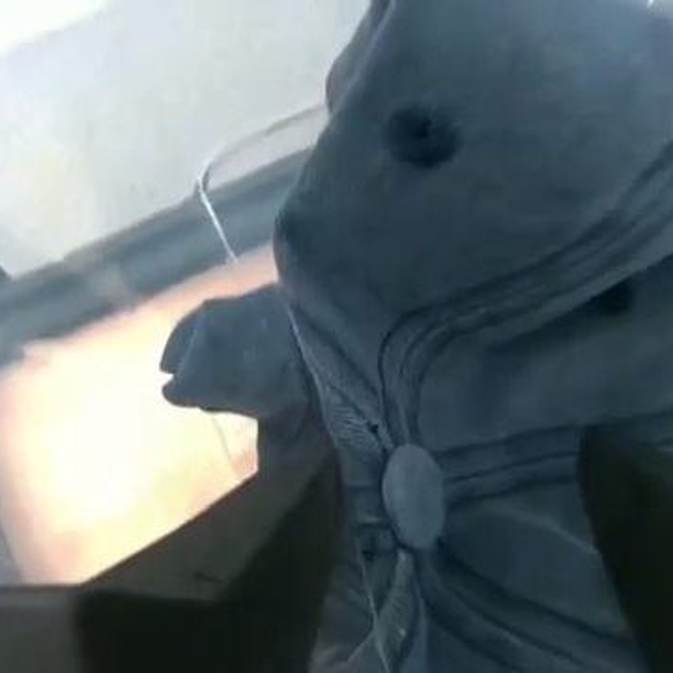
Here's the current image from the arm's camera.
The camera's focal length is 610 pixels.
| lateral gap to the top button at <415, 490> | left: 0.3 inches |
